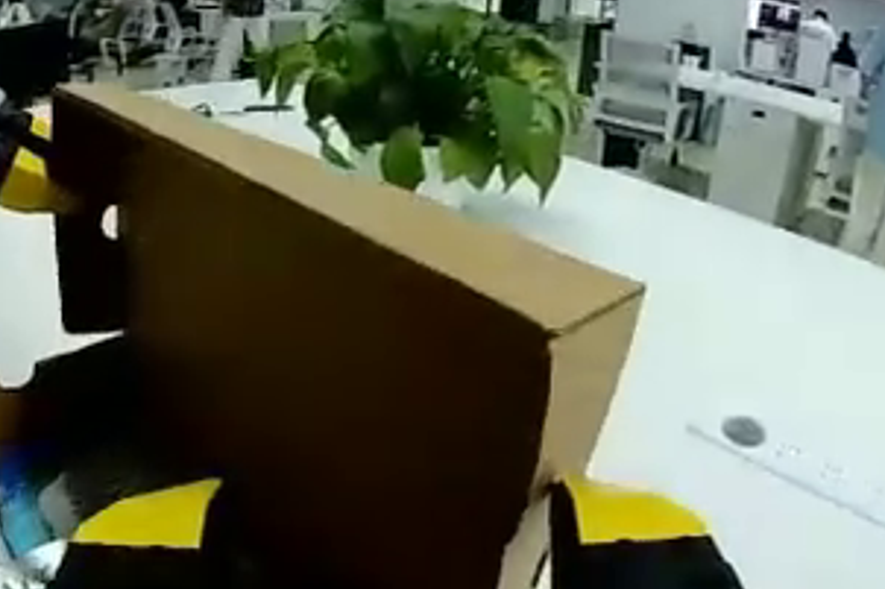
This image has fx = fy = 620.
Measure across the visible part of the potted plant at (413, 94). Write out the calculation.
Physical size ≈ 39.4 cm
Edges: (259, 74), (582, 116)
Size in the image = √((582 - 259)² + (116 - 74)²) = 326 px
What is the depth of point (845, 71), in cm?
400.3
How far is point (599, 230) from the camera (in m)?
0.825
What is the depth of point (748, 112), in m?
2.667
